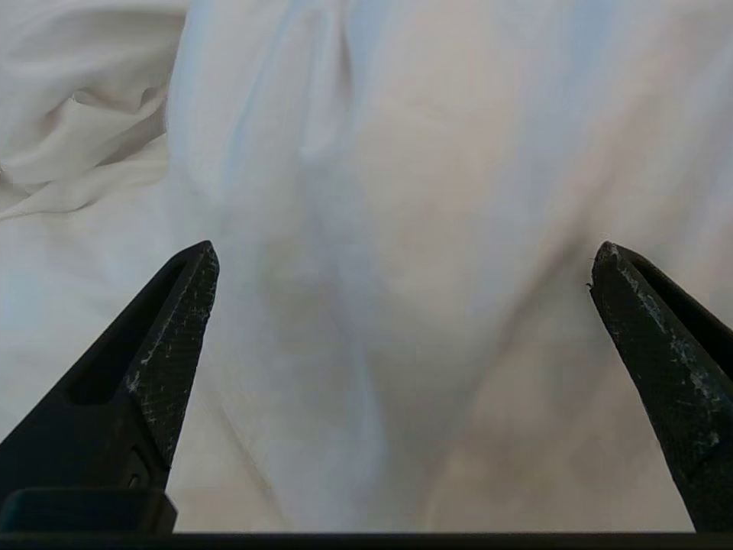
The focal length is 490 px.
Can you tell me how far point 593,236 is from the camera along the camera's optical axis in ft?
0.43

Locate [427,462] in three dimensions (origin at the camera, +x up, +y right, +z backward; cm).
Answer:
(-5.4, 1.8, -14.2)

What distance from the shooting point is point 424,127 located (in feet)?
0.43

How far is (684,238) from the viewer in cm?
13.2

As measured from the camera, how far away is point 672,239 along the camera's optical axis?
13.2 centimetres

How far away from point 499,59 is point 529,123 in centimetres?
1.8

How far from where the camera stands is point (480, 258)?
0.13m

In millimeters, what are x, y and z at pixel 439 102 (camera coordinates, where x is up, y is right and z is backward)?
(45, 19, -129)

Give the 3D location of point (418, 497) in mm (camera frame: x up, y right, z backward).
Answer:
(-65, 15, -144)

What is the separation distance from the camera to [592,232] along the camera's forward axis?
0.13m

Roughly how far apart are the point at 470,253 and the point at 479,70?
0.05 m

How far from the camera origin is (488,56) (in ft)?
0.41

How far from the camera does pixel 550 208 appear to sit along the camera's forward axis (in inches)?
5.08

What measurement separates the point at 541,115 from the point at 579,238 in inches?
1.33

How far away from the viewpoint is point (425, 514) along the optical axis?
14.4 centimetres
